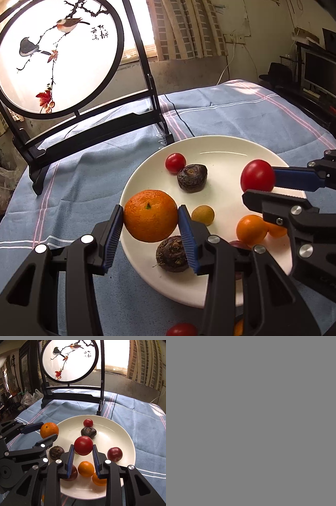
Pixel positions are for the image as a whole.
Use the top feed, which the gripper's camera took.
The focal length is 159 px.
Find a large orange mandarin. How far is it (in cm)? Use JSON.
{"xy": [151, 219], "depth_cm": 10.6}
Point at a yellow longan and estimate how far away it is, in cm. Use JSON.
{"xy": [203, 215], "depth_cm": 17.2}
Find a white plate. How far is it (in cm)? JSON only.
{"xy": [217, 141], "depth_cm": 25.6}
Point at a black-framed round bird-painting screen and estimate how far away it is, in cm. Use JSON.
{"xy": [57, 57], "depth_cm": 21.3}
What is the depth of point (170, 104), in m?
0.448
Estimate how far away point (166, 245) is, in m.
0.155
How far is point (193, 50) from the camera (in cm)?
66.0
